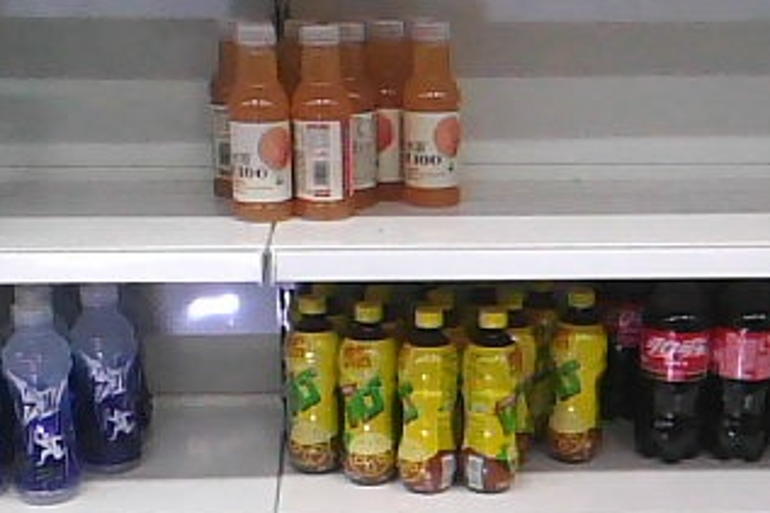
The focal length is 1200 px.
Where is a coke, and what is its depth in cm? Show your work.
Location: (674, 336)
Edge pixels: (640, 370), (707, 375)
Apparent size = sqrt((707 - 640)^2 + (375 - 370)^2) = 67 px
True size: about 7.7 cm
Distance = focal length * true size / apparent size = 1200 * 7.7 / 67 = 137.9 cm
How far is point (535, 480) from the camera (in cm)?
136.4
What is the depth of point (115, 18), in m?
1.412
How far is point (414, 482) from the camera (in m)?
1.321
